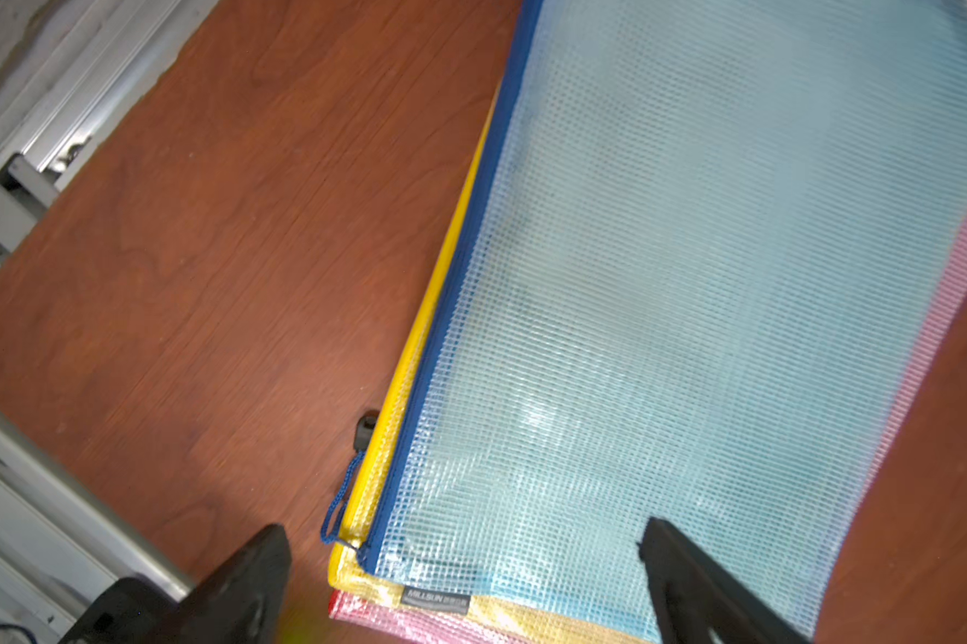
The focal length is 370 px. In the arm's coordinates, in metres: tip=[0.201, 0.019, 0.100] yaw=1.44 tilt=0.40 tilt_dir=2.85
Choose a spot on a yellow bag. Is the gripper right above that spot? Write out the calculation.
Yellow bag: at (350, 571)
Where the gripper would land: (459, 419)
Error right in the picture ≈ -0.052 m
Error up in the picture ≈ -0.065 m
Picture right, in the arm's axes = (cos(yaw), sin(yaw)) = (cos(1.44), sin(1.44)) = (0.130, 0.991)
Picture up, in the arm's axes = (-sin(yaw), cos(yaw)) = (-0.991, 0.130)
Move = error right × picture right + error up × picture up = -0.052 × (0.130, 0.991) + (-0.065) × (-0.991, 0.130) = (0.058, -0.060) m
Goal = tip + move = (0.201, 0.019) + (0.058, -0.060) = (0.259, -0.041) m
Length of the move = √(0.058² + (-0.060)²) = 0.083 m
Lined up (within 0.02 m)? 0.083 ≥ 0.02, so no
